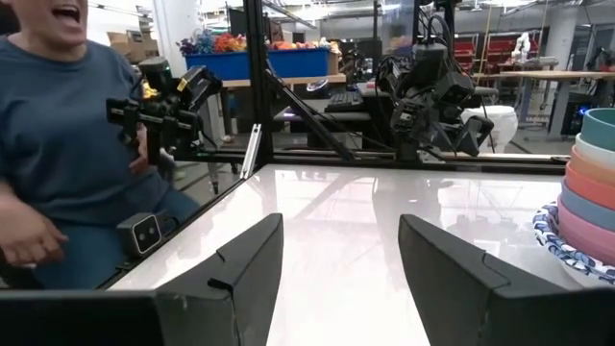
Prompt: to reach the blue bowl at [597, 134] do the jaws go right? Answer yes or no.
Response: yes

Prompt: How far back from the lens is the blue bowl at [597, 134]?
Response: Relative to the camera, the blue bowl at [597, 134] sits at a depth of 11.6 in.

